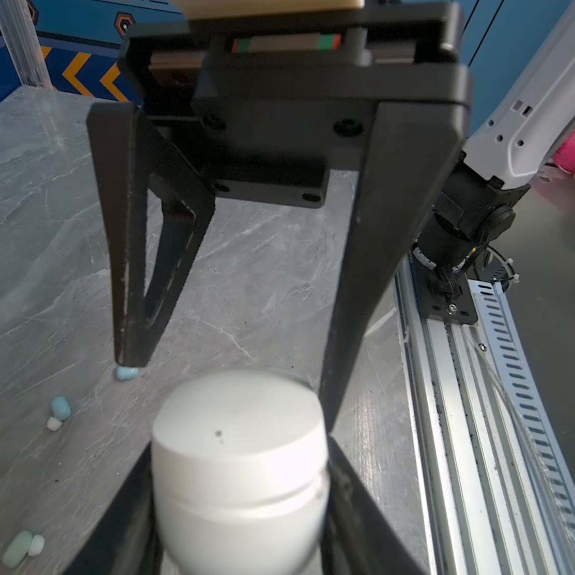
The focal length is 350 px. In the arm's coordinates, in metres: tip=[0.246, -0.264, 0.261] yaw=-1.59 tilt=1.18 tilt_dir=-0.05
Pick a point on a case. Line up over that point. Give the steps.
Case: pixel (240, 464)
Where the gripper would land: (238, 459)
Offset right in the image: about -0.002 m
Offset up in the image: about -0.007 m
Image right, in the arm's axes = (cos(yaw), sin(yaw)) = (cos(-1.59), sin(-1.59)) = (-0.019, -1.000)
Image up, in the arm's axes = (-sin(yaw), cos(yaw)) = (1.000, -0.019)
Move = offset right * image right + offset up * image up = -0.002 * (-0.019, -1.000) + (-0.007) * (1.000, -0.019) = (-0.007, 0.002) m
Goal = tip + move = (0.246, -0.264) + (-0.007, 0.002) = (0.239, -0.262) m
Length of the move = sqrt((-0.007)^2 + 0.002^2) = 0.007 m
Lined up already (within 0.02 m)? 0.007 < 0.02, so yes
